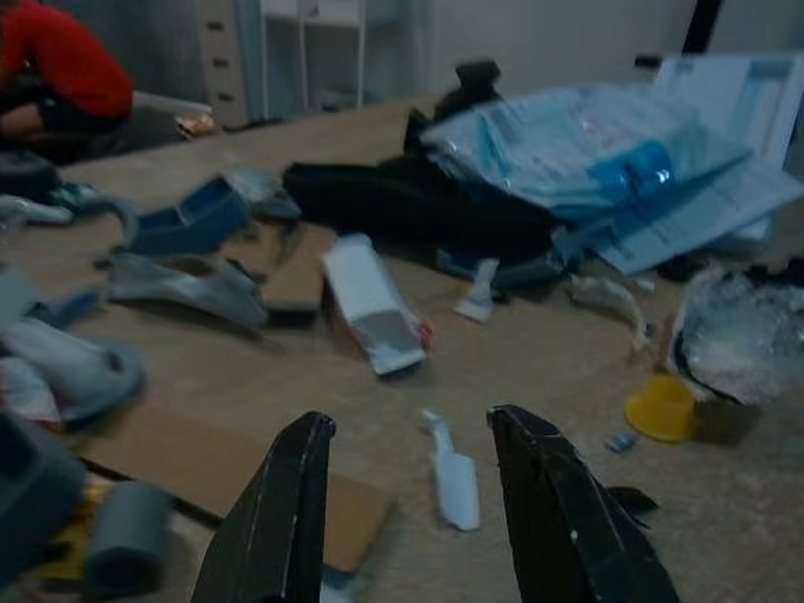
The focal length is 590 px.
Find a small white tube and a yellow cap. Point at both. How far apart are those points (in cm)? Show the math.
Small white tube: pixel (451, 488), depth ≈ 25.6 cm
Yellow cap: pixel (661, 407), depth ≈ 28.0 cm
Offset in the image plane ≈ 10.9 cm
Depth offset = 28.0 − 25.6 = 2.4 cm
Straight-line distance = √(offset in the image plane² + depth offset²) = √(10.9² + 2.4²) = 11.2 cm
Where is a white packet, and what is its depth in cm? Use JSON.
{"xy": [373, 303], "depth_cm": 33.7}
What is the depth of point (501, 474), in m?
0.107
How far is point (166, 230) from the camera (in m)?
0.418
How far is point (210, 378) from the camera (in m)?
0.326
